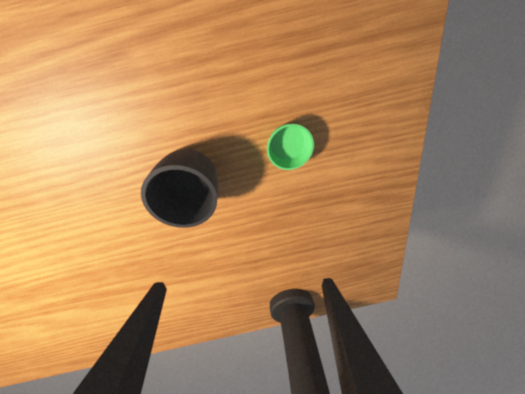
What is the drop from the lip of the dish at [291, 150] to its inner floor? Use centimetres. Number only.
2

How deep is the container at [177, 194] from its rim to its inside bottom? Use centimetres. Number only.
6

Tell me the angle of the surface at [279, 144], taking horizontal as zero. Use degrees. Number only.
0

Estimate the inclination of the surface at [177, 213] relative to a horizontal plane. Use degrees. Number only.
88

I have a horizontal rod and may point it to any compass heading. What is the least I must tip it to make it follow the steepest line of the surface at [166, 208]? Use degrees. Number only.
88

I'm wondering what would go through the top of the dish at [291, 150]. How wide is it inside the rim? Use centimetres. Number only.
5

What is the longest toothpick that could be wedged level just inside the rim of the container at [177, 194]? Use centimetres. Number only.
7

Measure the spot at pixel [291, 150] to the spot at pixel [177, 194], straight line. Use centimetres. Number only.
16

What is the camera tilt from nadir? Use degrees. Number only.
32

